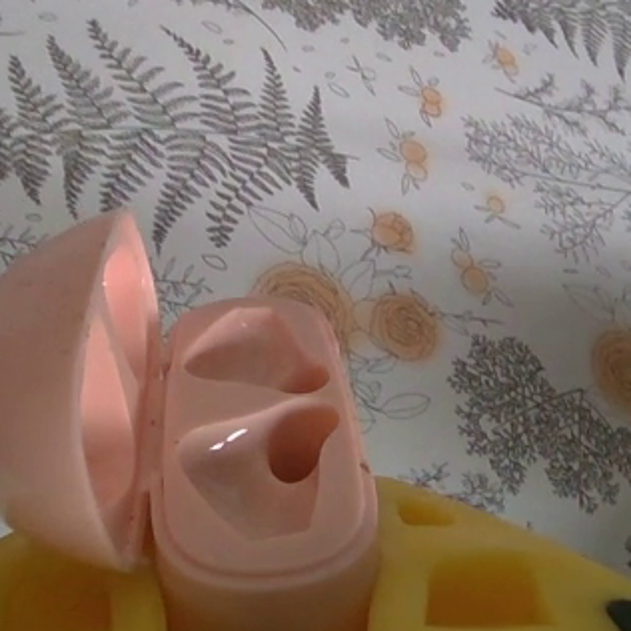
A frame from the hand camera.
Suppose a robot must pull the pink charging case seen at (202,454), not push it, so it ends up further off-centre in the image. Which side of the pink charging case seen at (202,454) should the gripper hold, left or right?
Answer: left
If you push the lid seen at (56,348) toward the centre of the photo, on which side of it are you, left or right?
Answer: left
